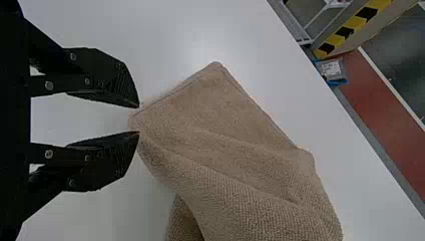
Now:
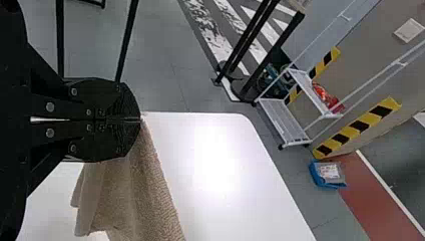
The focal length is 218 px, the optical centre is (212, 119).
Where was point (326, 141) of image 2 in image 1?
[329, 37]
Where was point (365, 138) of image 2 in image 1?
[371, 28]
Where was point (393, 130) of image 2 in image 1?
[399, 22]
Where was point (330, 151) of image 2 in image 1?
[332, 48]
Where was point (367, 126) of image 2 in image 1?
[375, 12]
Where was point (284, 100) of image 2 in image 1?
[282, 0]
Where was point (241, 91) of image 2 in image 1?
out of view
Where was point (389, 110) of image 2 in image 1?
out of view
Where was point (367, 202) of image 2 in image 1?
[366, 95]
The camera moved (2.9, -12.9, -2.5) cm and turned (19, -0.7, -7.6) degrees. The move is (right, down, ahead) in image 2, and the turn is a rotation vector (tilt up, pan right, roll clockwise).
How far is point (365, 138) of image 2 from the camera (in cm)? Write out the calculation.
In image 1: (371, 28)
Lens distortion: small
With the camera's turn undone = (371, 28) rotated by (-19, 0.7, 7.6) degrees = (371, 125)
Shift in y = 125 - 138 = -13 px
Pixels from centre = 125 - 119 = 6 px
Depth = (focal length × move down - pixels from centre × move ahead) / shift = (218 × (-12.9) - 6 × (-2.5)) / (-13) = (-2812.2 - (-15)) / (-13) = -2797.2 / (-13) = 215.2 cm
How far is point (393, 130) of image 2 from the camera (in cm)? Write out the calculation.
In image 1: (399, 22)
Lens distortion: small
With the camera's turn undone = (399, 22) rotated by (-19, 0.7, 7.6) degrees = (397, 123)
Shift in y = 123 - 130 = -7 px, too small to triangulate
Depth by eye ≈ 381.9 cm
